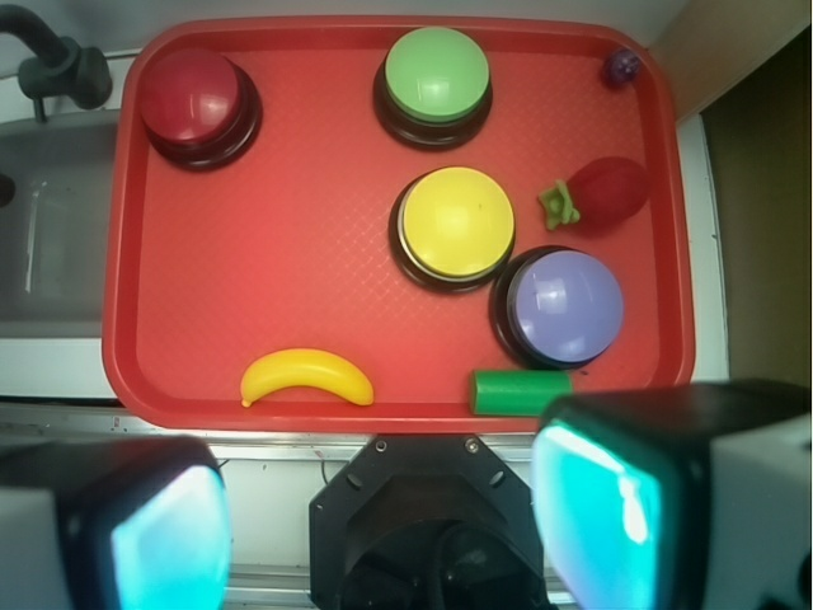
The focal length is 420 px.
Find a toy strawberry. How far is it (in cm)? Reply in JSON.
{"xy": [609, 193], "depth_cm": 26.6}
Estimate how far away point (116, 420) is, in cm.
28.3
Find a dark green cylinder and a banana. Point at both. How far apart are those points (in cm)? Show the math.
Dark green cylinder: pixel (517, 393), depth ≈ 26.0 cm
Banana: pixel (310, 378), depth ≈ 26.5 cm
Offset in the image plane ≈ 13.0 cm
Depth offset = 26.5 - 26.0 = 0.5 cm
Distance = √(offset in the image plane² + depth offset²) = √(13.0² + 0.5²) = 13.0 cm
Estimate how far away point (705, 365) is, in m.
0.300
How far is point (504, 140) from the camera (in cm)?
30.3
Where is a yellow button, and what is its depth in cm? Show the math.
Position in the image: (455, 224)
Edges: (402, 222), (513, 222)
Span in pixels = 513 - 402 = 111 px
Physical span ≈ 7.0 cm
Depth = focal length · physical span / span in pixels = 420 · 7.0 / 111 = 26.5 cm
